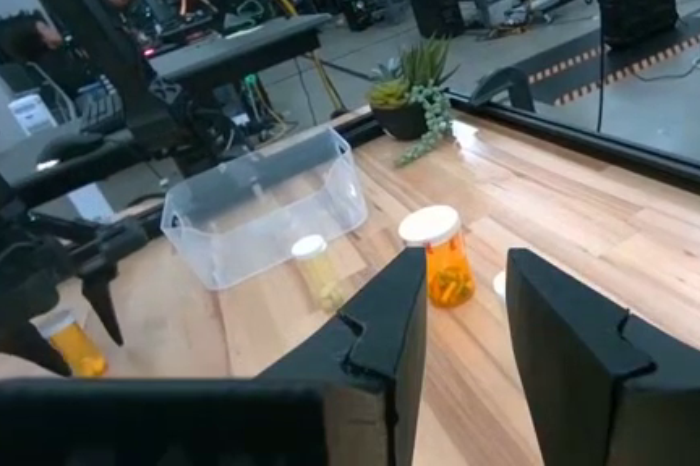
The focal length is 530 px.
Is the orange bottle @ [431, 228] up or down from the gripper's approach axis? down
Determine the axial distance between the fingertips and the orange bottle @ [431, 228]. ~0.250 m
